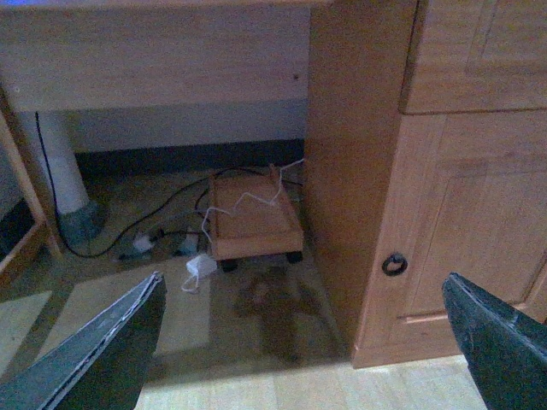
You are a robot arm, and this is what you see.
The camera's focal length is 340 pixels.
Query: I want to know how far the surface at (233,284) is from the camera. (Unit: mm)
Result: 914
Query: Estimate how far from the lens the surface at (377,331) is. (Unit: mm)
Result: 623
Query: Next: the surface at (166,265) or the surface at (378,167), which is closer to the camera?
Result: surface at (378,167)
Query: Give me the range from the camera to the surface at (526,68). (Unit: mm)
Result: 399
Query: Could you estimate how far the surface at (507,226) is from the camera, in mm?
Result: 536
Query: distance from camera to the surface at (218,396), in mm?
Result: 642
